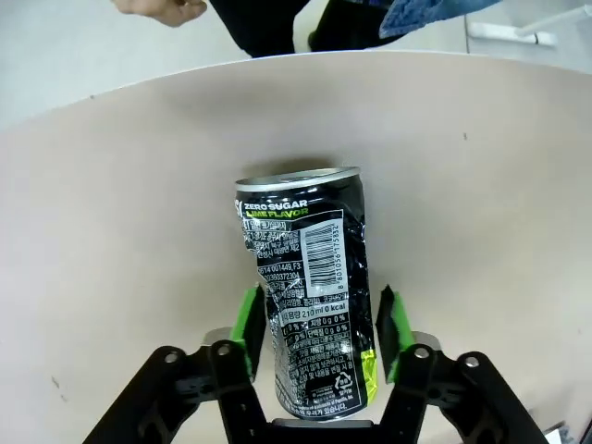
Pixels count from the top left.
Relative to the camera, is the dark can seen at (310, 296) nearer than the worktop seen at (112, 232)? Yes.
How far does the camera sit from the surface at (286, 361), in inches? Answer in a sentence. From the viewpoint of this photo, the surface at (286, 361) is 5.3 inches away.
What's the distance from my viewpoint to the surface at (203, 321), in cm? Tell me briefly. The surface at (203, 321) sits 17.3 centimeters from the camera.
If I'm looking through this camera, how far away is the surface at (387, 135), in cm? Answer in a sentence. In camera coordinates, the surface at (387, 135) has a depth of 16.0 centimeters.
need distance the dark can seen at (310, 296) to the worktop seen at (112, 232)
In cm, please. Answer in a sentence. The distance separating the dark can seen at (310, 296) and the worktop seen at (112, 232) is roughly 11.0 centimeters.
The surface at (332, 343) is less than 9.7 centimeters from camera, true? No.
